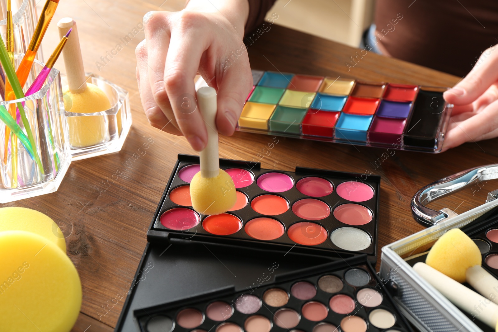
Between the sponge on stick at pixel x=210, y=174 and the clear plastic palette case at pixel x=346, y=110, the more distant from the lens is the clear plastic palette case.
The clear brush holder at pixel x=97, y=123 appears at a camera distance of 528 mm.
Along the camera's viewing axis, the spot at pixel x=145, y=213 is 497 mm out.
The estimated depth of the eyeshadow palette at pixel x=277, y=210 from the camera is 495 mm.
